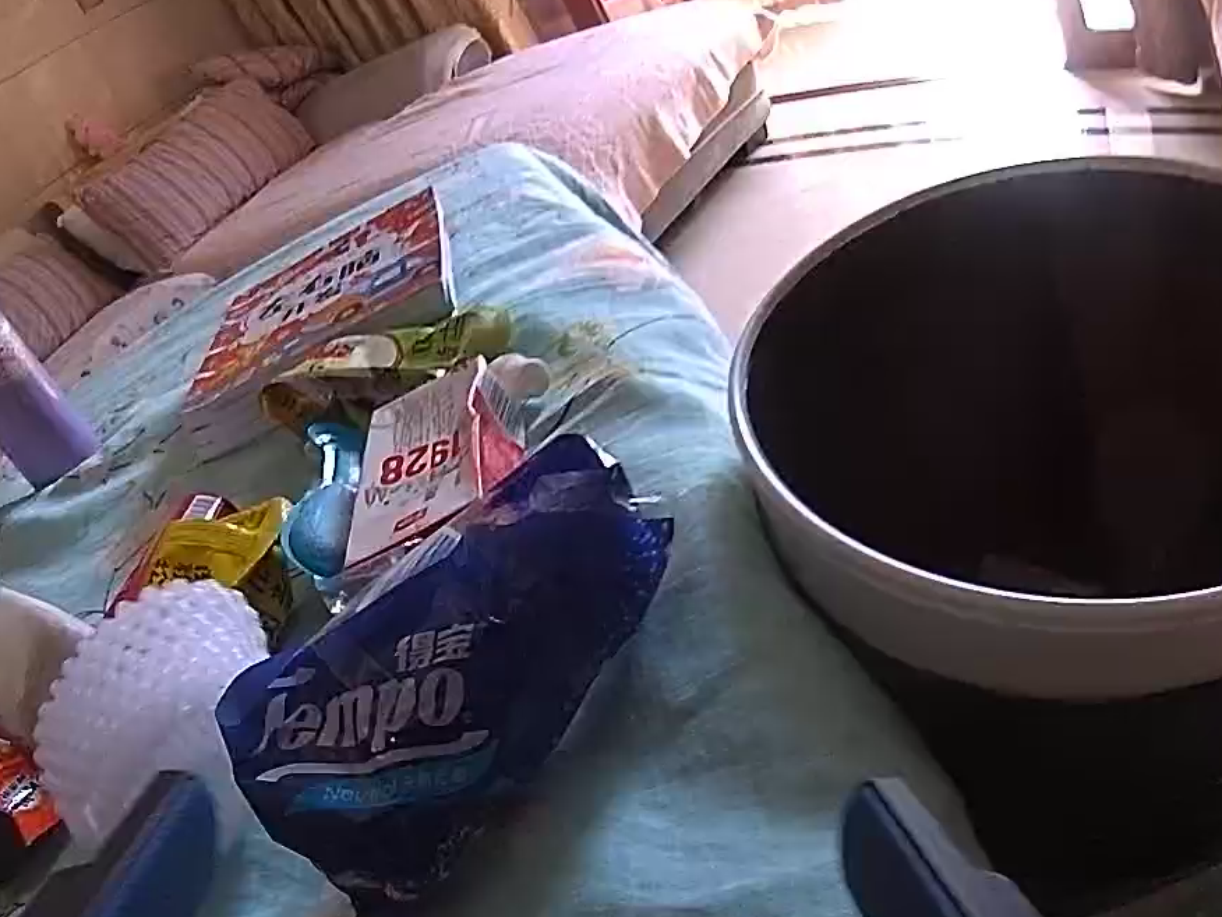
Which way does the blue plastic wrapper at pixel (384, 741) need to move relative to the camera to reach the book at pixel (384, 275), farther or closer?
farther

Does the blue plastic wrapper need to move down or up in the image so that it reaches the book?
up

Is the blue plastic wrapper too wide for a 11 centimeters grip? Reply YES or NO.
NO.

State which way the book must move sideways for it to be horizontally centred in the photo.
right

